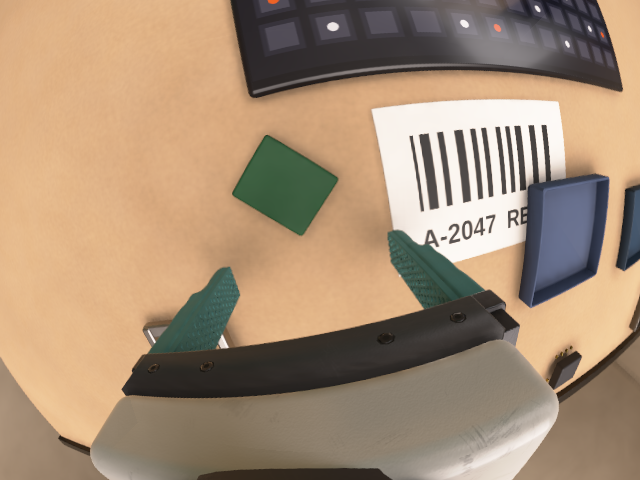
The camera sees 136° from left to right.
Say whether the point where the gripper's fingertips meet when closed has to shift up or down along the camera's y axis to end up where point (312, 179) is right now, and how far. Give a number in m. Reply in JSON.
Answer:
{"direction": "up", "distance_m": 0.059}

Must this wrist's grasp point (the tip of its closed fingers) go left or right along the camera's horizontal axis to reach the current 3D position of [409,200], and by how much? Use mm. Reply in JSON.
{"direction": "right", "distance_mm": 72}

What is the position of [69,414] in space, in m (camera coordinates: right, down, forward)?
(-0.508, 0.354, 0.292)

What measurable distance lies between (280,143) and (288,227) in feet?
0.19

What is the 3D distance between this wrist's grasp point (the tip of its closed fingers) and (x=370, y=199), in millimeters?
64

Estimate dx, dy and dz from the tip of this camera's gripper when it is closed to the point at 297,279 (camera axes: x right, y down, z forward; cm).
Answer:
(-1.1, 1.3, 2.3)

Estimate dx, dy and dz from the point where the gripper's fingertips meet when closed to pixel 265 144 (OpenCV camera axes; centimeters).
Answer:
(-3.0, -8.2, -1.2)

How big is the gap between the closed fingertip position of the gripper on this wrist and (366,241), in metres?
0.05

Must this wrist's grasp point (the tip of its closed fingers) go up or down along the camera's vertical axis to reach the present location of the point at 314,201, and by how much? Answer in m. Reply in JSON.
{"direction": "up", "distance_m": 0.044}

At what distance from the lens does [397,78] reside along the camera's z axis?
0.540 feet

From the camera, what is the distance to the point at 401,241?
0.513ft

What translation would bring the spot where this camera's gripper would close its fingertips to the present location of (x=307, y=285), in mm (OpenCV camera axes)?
(-3, 18, 25)

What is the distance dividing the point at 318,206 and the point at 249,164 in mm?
56

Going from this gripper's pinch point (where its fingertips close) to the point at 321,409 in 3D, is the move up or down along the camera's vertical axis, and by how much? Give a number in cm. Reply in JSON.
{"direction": "down", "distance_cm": 1.7}

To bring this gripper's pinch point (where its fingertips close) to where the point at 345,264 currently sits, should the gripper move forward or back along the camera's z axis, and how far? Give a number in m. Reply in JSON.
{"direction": "forward", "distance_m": 0.021}

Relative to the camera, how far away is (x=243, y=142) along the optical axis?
0.18 meters

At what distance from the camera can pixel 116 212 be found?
0.18 meters

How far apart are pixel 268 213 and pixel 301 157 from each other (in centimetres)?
4.5

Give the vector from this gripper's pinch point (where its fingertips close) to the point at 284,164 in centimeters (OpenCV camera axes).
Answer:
(-1.8, -6.9, -0.8)

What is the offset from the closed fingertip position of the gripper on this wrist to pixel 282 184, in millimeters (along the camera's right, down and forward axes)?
(-19, -55, -4)
